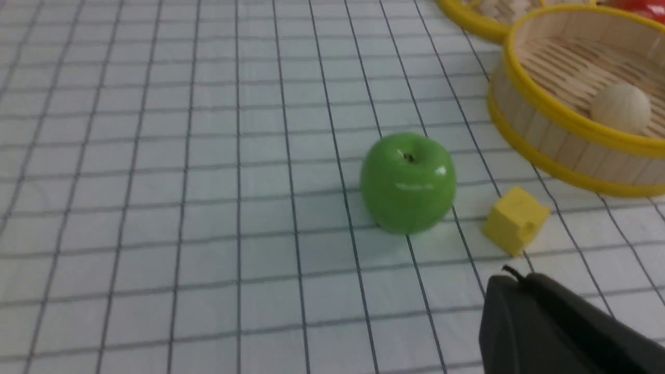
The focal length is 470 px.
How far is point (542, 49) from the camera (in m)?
0.549
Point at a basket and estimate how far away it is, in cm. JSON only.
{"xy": [580, 48], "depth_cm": 55.5}
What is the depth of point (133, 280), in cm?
35.6
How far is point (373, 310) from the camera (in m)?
0.353
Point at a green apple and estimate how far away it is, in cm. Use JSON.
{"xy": [407, 173], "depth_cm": 35.8}
